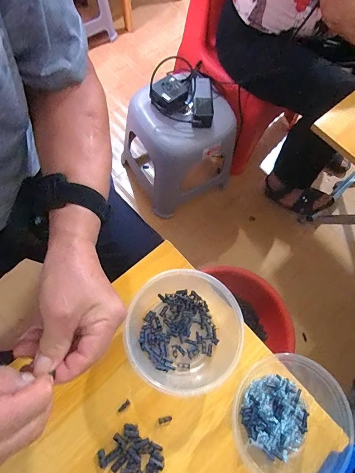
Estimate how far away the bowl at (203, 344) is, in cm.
38.7
